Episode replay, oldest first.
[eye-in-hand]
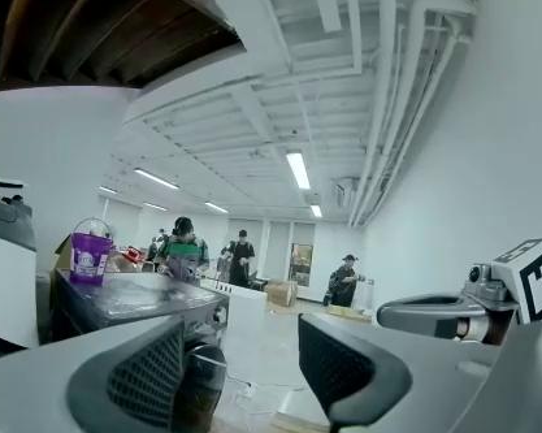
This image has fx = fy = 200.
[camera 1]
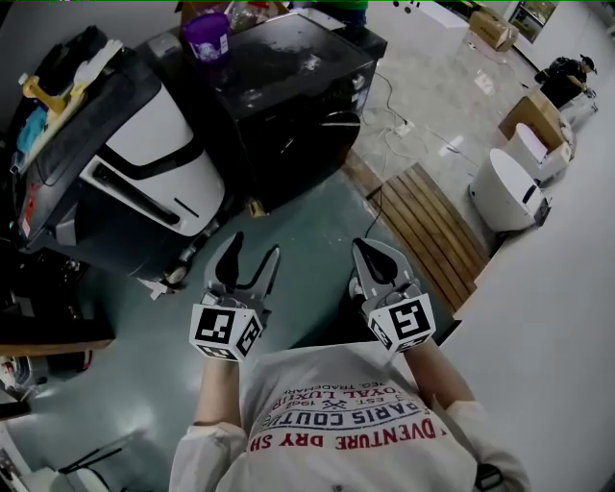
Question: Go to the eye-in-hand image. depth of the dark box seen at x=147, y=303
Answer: 0.52 m.

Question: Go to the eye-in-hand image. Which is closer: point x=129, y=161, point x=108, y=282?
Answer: Point x=108, y=282.

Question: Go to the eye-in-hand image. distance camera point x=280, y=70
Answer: 1.29 m.

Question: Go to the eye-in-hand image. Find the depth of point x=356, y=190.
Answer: 3.40 m.

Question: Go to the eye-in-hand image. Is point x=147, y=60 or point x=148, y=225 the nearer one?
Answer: Point x=147, y=60.

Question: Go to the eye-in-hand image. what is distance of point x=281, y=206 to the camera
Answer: 5.08 m.

